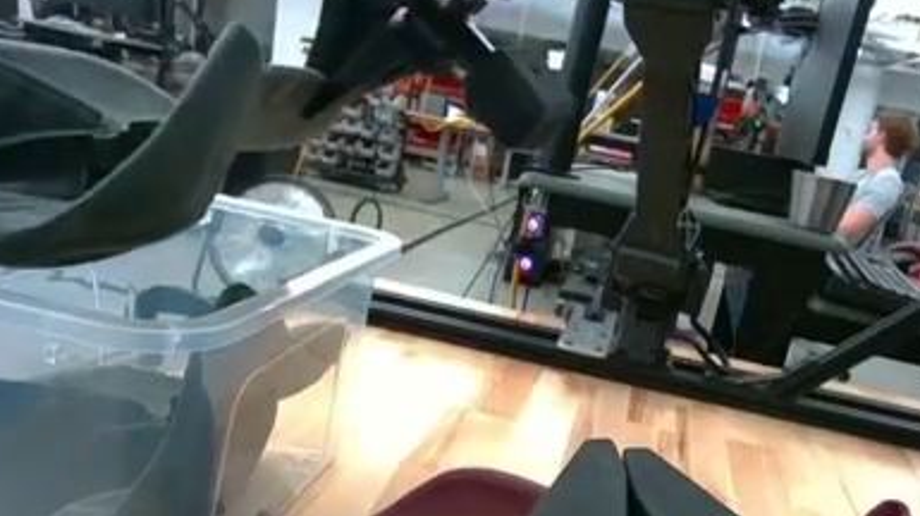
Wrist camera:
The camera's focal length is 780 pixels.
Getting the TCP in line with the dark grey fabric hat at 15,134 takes 0.214 m left and 0.031 m up.
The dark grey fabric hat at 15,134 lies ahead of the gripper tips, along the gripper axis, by 0.198 m.
